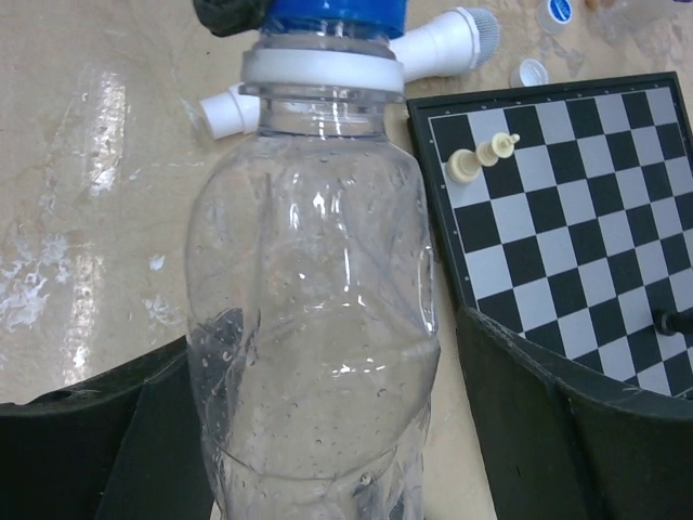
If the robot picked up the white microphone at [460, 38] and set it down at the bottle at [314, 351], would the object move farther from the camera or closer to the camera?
Closer
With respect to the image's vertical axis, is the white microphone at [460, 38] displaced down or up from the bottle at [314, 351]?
Up
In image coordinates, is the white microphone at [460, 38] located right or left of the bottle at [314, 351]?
Right
